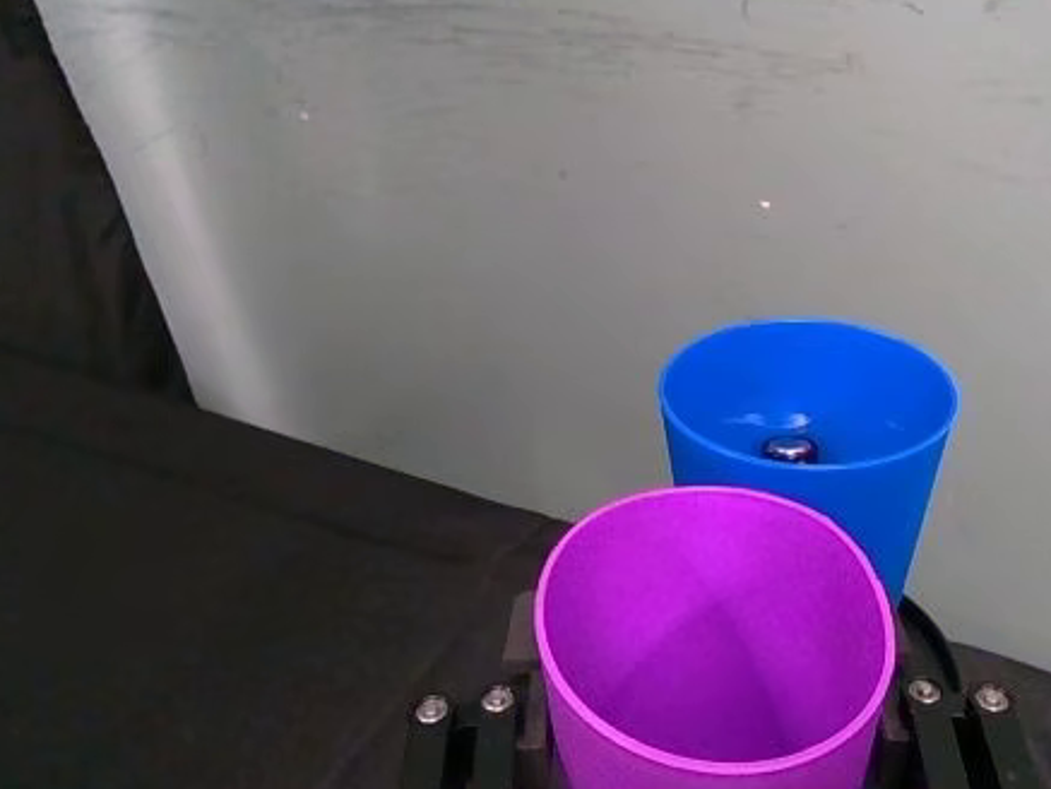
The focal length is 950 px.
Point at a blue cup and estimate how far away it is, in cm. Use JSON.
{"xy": [845, 393], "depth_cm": 22.7}
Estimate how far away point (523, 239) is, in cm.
75.9
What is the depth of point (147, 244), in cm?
92.0
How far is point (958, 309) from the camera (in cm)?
62.2
